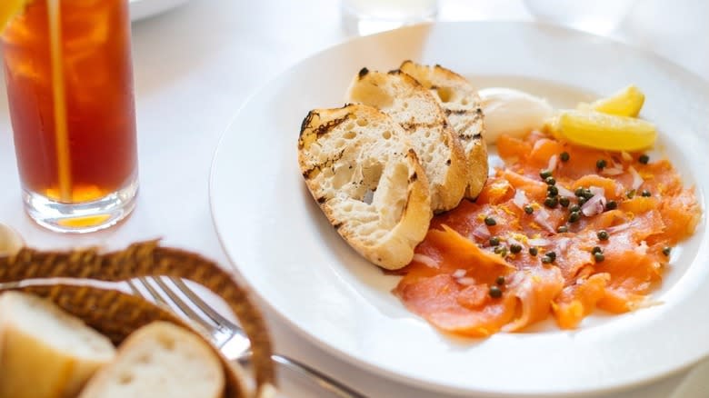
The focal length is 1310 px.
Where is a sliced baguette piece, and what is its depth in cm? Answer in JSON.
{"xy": [365, 181], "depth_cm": 68.4}
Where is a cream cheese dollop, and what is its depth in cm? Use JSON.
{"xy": [512, 112], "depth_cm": 76.0}
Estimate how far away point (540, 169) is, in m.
0.74
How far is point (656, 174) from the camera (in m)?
0.73
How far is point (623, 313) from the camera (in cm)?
62.7
